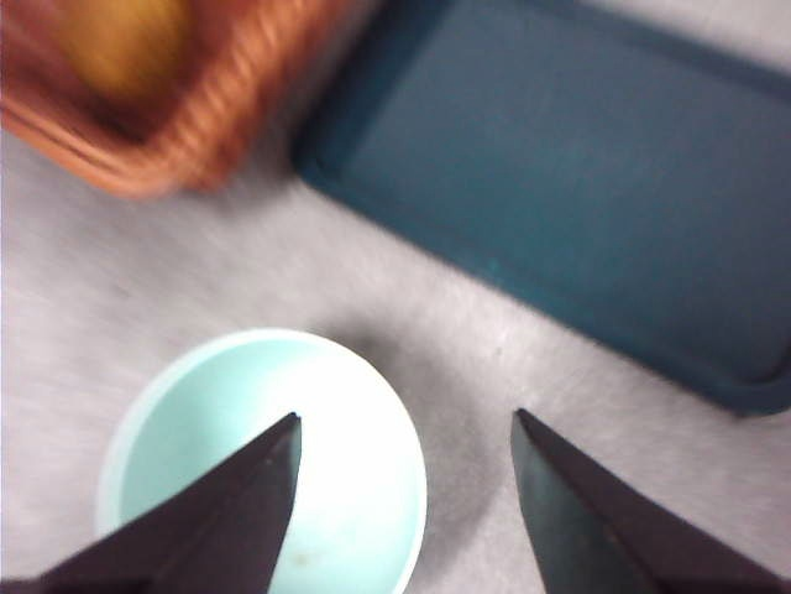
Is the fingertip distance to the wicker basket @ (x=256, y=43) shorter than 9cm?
Nope.

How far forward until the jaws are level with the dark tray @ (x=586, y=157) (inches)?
6.9in.

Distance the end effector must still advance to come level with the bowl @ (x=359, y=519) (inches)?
3.5in.

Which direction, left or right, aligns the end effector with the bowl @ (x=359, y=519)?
Left.

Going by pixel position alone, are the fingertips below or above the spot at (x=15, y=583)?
Above.

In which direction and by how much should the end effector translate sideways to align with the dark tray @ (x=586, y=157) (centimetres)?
Right: 8.8cm.

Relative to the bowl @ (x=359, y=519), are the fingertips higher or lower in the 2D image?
Higher.

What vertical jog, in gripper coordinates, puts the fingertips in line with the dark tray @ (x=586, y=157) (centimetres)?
Up: 3.6cm.

